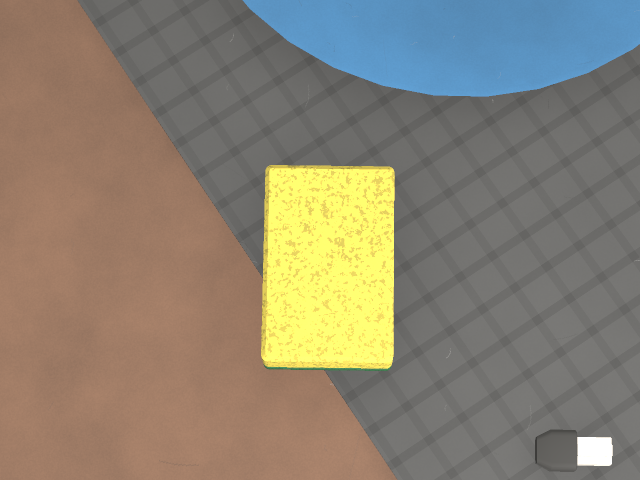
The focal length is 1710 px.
Prompt: What distance is the plug located at (571, 451) from the camera at?
1: 0.341 metres 2: 3.398 metres 3: 0.734 metres 4: 1.579 metres
Response: 3

Prompt: From this vantage point, how far off is the sponge located at (328, 268)?
1: 0.738 metres 2: 1.130 metres
Response: 1

Prompt: I'd like the distance from the camera to the spot at (138, 370).
1: 0.510 metres 2: 0.758 metres
Response: 2

